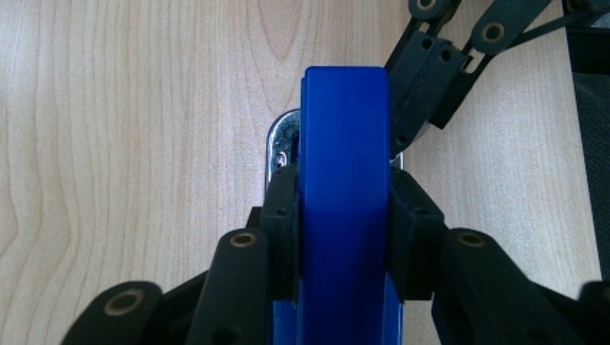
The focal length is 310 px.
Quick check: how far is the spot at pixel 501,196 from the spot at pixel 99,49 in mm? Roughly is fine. 198 mm
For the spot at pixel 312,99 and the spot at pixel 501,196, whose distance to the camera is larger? the spot at pixel 501,196
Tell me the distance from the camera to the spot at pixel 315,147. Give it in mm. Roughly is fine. 73 mm
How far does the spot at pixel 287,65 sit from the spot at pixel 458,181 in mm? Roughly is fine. 93 mm
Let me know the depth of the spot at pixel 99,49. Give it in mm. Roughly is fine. 152 mm
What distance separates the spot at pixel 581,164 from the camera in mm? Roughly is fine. 134 mm
